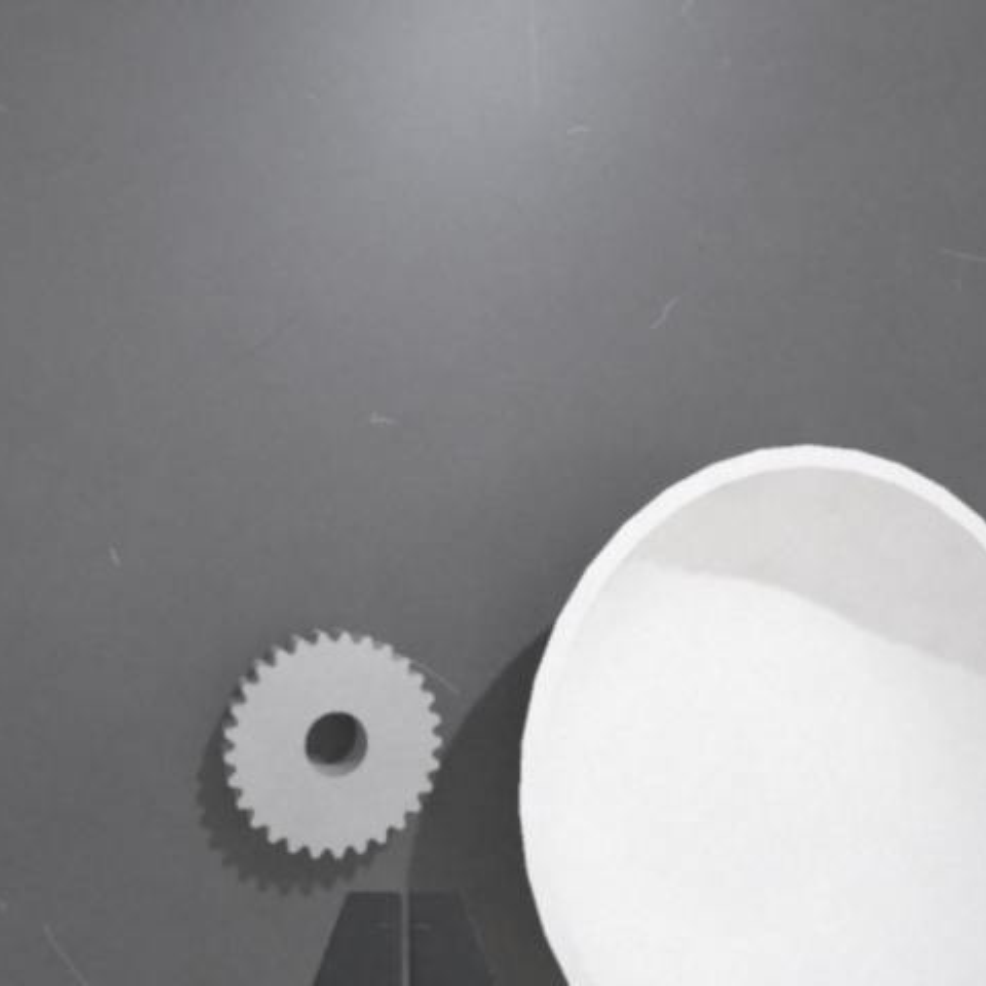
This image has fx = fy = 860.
What is the lateral distance, with direction, from the gripper tips to the bowl located at [793, 740]? Roughly is fine. Spell it out. Answer: Right by sixty-seven millimetres
What is the lateral distance, with direction, from the gripper tips to the gear located at [350, 783]? Roughly is fine. Spell it out. Answer: Left by eight millimetres
What is the lateral distance, with direction, from the gripper tips to the spot at pixel [111, 939]? Roughly is fine. Spell it out. Answer: Left by forty-two millimetres
What is the lateral distance, with direction, from the gripper tips to the spot at pixel [9, 596]? Roughly is fine. Spell it out. Answer: Left by fifty-seven millimetres
What is the lateral distance, with direction, from the gripper tips to the spot at pixel [863, 307]? Roughly is fine. Spell it out. Answer: Right by eighty-seven millimetres
